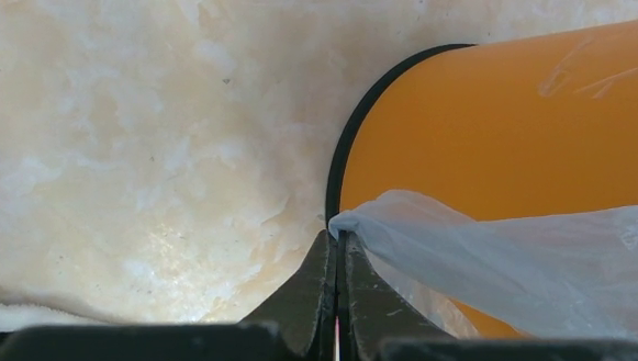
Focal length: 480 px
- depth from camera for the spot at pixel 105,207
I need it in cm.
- It's about 27.4 cm away.
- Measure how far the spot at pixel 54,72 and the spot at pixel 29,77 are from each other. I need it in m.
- roughly 0.012 m
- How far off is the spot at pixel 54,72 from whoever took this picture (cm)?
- 25.7 cm from the camera.
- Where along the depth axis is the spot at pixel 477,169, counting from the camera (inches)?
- That's 8.7 in.
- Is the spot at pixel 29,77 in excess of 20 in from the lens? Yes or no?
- No.
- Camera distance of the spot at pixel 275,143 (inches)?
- I'd say 12.1 in.
